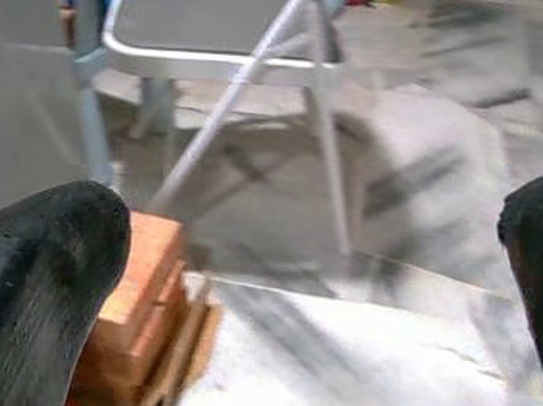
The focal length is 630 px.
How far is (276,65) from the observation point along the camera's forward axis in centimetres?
93.4

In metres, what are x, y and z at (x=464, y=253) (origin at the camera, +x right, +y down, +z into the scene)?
(0.371, 0.097, 1.214)

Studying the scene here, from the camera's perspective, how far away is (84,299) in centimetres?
8.5

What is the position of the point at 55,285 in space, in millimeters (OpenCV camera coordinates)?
(-26, 10, 75)

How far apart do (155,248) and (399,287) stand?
467 mm

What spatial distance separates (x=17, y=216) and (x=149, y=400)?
33.85 inches

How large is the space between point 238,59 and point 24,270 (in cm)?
88.5

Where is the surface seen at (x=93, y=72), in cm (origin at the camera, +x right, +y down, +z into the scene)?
(-33.6, -24.7, 116.4)

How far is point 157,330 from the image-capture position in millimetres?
898

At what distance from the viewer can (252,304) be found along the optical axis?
1077 mm

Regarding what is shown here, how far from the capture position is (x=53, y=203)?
0.084 meters

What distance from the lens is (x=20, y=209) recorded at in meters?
0.082

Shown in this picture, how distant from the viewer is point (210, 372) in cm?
97.1

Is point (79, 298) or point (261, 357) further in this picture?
point (261, 357)

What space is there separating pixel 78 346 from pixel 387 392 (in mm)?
945

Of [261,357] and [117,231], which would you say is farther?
[261,357]

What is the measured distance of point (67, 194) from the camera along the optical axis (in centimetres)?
9.0

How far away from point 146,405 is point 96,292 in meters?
0.818

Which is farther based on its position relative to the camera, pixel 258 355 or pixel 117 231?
pixel 258 355

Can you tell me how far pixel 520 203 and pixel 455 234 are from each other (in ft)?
3.940

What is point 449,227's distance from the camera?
4.166ft
